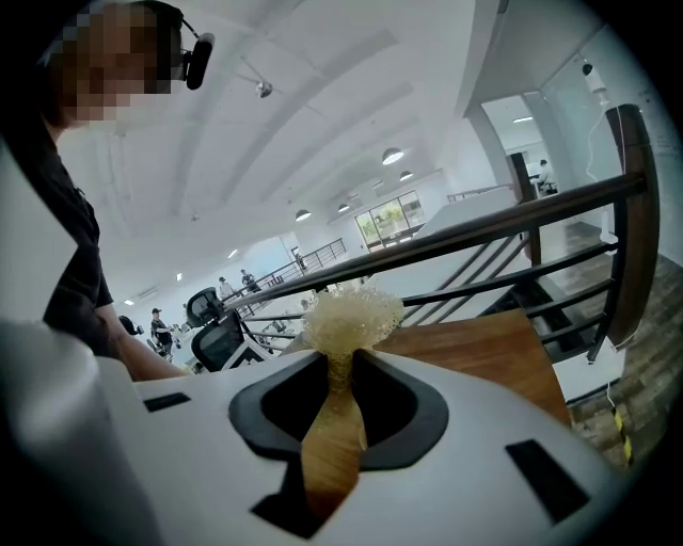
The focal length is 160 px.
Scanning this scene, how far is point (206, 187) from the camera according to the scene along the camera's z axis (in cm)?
295.0

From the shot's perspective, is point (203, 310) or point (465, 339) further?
point (203, 310)

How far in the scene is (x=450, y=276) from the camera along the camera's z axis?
1.77m

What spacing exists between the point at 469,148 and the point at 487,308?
276.9 cm

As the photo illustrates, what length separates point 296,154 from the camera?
3.48 m

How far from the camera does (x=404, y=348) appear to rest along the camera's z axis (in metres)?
0.47

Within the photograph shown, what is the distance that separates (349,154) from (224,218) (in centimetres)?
419.3

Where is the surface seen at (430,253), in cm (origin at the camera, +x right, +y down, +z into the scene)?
(29.9, -6.0, 49.2)

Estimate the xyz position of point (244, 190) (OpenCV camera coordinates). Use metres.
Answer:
(-2.759, -2.334, 3.920)

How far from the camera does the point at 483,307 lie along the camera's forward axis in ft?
5.34

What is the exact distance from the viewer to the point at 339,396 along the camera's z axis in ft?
0.32

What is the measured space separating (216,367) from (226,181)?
14.264ft

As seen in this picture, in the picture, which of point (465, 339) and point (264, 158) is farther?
point (264, 158)

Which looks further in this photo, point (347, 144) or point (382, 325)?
point (347, 144)

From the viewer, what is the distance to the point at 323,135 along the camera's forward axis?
3199 millimetres

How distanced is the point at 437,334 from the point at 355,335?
1.643 ft

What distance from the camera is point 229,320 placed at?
1001mm

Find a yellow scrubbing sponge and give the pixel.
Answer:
(351, 317)
